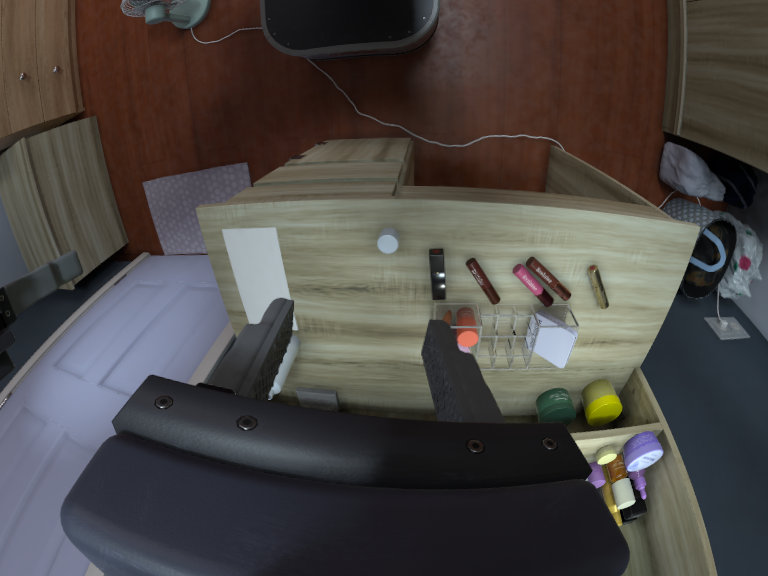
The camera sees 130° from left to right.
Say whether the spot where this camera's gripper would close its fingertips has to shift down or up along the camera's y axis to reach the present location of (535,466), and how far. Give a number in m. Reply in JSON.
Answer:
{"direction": "down", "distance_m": 0.021}

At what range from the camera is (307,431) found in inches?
2.59

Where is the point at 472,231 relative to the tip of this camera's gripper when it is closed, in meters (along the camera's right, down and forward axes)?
(0.128, -0.094, 0.268)

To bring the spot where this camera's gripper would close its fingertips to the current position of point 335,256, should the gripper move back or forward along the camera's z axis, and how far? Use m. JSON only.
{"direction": "forward", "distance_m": 0.314}

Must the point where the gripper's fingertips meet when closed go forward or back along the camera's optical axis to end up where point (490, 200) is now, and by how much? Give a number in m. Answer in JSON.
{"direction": "forward", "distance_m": 0.250}

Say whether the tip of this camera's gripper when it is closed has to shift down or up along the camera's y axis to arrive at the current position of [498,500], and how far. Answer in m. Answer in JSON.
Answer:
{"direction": "down", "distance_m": 0.022}

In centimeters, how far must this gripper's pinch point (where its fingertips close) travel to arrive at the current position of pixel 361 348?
41.7

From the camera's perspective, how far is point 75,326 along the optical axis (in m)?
0.962

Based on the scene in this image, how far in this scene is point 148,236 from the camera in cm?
139.9

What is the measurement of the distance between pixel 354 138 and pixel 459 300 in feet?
2.684

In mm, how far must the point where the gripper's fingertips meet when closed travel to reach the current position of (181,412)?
107

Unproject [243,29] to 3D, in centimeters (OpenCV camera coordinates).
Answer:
(-49.3, -90.6, 86.8)

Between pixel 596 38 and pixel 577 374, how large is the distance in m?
1.074

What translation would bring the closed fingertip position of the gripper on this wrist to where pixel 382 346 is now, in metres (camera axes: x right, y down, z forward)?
(0.009, 0.079, 0.399)

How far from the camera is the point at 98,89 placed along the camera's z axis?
97.8 cm

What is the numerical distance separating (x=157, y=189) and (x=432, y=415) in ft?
4.776

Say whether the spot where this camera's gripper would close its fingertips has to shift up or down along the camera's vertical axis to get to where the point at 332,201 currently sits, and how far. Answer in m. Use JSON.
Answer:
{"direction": "up", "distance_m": 0.133}

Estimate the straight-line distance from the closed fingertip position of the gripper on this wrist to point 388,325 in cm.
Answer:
37.5

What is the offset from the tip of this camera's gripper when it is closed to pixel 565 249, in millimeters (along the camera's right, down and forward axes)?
(266, -73, 262)

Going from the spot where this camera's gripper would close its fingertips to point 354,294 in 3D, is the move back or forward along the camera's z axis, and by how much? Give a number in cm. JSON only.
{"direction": "forward", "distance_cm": 34.7}
